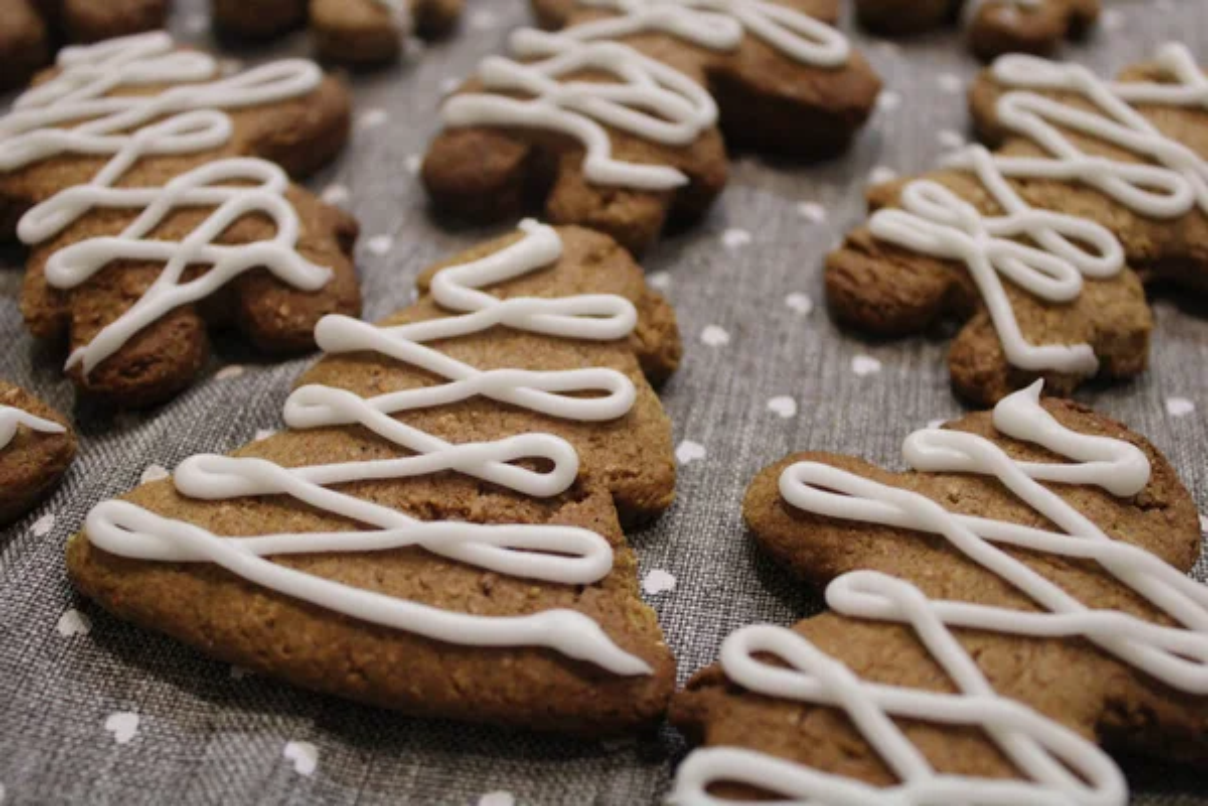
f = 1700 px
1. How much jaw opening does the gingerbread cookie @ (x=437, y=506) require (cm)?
Looks like 7.0 centimetres.
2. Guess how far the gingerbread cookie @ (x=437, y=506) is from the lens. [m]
It's roughly 0.197 metres from the lens.
